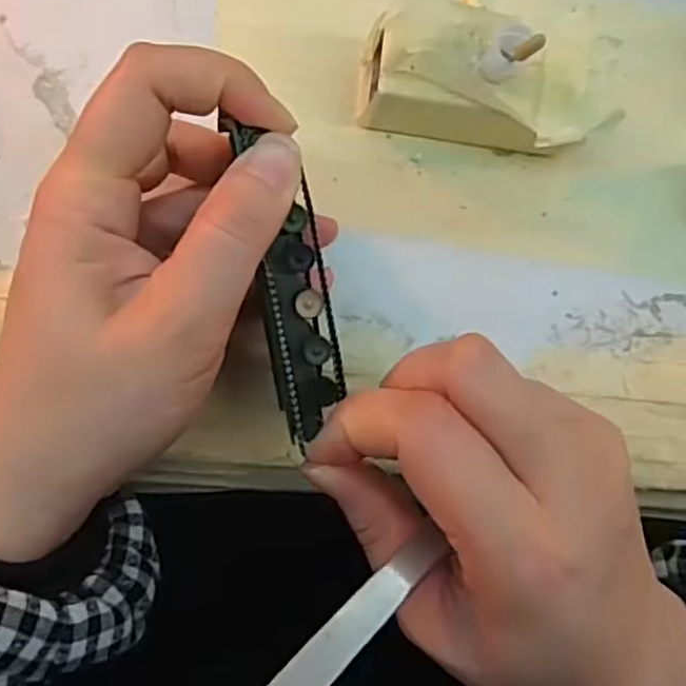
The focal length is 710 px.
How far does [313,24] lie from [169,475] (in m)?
0.17

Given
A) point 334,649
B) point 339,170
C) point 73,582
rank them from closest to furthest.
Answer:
point 334,649, point 73,582, point 339,170

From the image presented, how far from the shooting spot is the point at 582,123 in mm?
237

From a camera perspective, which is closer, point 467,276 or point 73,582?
point 73,582

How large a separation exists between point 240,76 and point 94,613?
149 millimetres

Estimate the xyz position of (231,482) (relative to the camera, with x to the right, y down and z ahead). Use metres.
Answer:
(-0.040, 0.048, 0.252)

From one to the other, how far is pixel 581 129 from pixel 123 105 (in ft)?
0.48

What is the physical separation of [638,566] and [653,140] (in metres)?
0.16

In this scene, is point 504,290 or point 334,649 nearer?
point 334,649

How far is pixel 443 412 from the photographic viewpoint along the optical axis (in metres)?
0.18

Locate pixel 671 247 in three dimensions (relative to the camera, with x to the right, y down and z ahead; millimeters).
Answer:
(126, -38, 280)

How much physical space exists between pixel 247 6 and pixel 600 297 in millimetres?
172

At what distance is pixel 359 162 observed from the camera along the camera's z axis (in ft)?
0.85

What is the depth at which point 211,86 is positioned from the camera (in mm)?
176

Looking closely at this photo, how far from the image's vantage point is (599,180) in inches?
10.77

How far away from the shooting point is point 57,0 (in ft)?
0.81

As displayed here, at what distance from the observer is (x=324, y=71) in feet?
0.85

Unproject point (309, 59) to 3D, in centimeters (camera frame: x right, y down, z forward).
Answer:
(-1.3, -10.6, 26.0)

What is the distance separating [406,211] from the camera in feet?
0.85

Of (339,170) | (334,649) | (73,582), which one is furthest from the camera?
(339,170)

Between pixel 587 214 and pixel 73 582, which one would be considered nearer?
pixel 73 582

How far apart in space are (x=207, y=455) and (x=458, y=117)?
0.14 metres

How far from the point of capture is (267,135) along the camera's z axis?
186 millimetres
